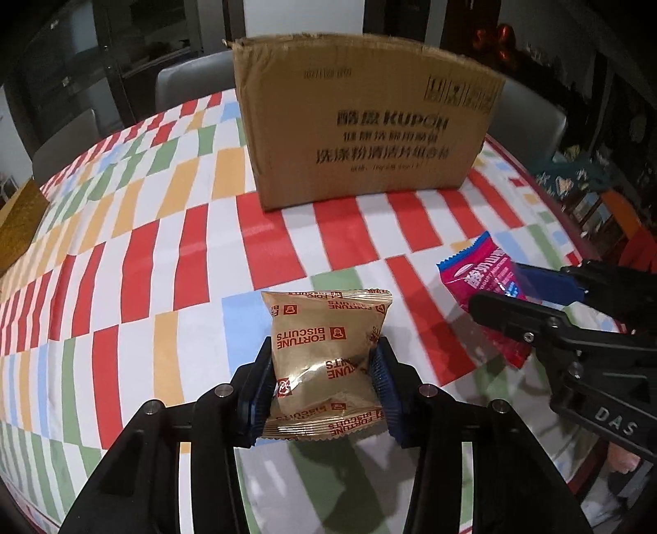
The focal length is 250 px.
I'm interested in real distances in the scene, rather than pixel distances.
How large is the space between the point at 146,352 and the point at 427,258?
24.7 cm

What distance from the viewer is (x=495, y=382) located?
0.496 feet

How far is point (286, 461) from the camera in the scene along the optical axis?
127 millimetres

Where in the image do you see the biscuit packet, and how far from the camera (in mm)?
(327, 362), 89 mm

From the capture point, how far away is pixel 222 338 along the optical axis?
0.167 metres

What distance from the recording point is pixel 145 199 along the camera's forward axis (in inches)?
9.64

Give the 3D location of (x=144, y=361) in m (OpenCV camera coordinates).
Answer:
(-0.142, 0.064, 0.153)

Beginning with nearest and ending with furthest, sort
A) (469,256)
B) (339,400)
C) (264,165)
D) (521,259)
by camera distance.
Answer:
1. (339,400)
2. (469,256)
3. (264,165)
4. (521,259)

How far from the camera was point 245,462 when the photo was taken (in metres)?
0.125

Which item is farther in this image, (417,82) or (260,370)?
(417,82)

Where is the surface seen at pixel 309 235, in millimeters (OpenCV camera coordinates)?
(-14, -38, 215)

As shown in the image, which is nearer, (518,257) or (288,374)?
(288,374)

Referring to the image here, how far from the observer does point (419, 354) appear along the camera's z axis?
0.165 meters

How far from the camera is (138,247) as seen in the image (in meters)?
0.207

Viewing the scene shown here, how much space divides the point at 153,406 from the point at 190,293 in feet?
0.448

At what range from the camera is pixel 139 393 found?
139 mm

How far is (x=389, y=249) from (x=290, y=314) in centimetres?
13.0

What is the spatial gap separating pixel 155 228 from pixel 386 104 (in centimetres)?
24.8

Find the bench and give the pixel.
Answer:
(612, 222)
